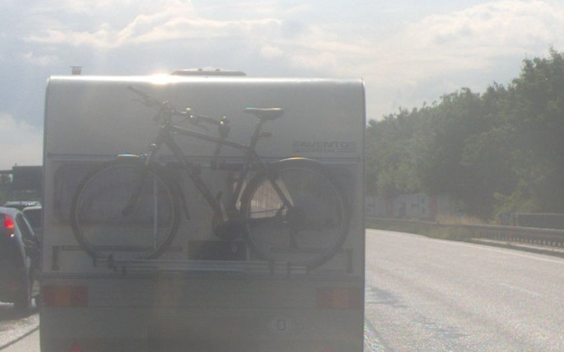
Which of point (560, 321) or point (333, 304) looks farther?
point (560, 321)

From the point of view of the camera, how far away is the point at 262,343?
561 inches

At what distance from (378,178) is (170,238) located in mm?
1411

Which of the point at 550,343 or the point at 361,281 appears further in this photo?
the point at 550,343

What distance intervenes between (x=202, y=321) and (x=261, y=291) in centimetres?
43

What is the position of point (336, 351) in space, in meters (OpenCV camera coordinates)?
(0.35, 1.12, 14.44)

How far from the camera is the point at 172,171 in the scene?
14.2 m

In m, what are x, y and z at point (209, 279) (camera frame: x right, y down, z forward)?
(-0.46, 0.65, 14.20)

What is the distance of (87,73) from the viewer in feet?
52.5

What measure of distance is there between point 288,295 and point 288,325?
20cm

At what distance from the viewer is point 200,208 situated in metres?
14.5

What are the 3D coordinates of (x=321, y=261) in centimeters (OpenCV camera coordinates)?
(25, 55, 1444)

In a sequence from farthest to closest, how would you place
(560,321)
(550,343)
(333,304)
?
1. (560,321)
2. (550,343)
3. (333,304)

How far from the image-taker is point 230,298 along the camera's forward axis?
14394 mm

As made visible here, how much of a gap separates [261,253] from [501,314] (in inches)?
654

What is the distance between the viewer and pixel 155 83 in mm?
14790

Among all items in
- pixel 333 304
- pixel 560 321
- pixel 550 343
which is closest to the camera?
pixel 333 304

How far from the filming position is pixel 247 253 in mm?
14181

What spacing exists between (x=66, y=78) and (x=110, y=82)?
30 cm

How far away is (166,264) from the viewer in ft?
46.3

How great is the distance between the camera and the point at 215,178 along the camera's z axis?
47.2 ft

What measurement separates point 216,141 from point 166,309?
44.1 inches
